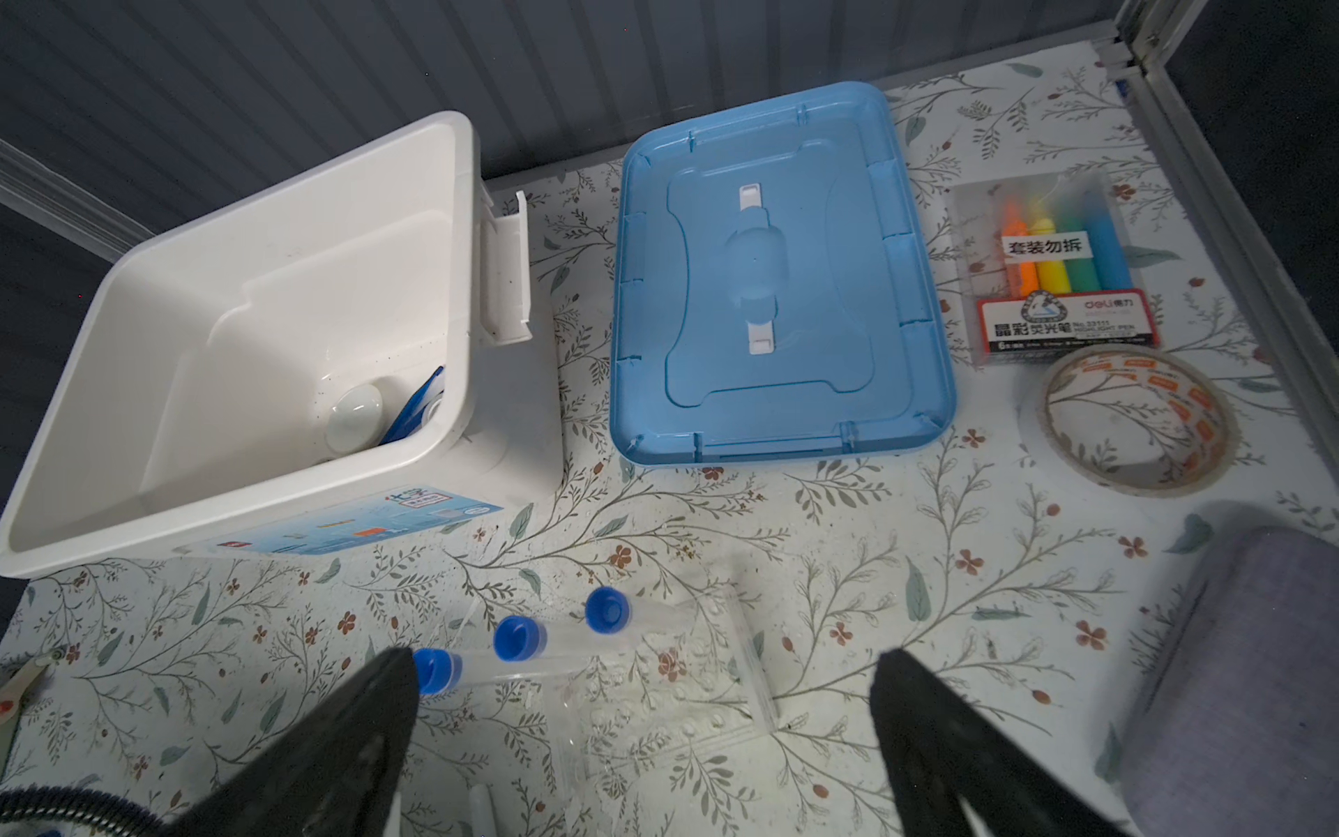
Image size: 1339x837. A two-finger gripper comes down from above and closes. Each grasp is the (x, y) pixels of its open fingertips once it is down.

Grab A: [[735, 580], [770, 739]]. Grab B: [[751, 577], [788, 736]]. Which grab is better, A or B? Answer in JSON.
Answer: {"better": "A", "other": "slips"}

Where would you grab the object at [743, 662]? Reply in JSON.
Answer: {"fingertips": [[722, 663], [778, 654]]}

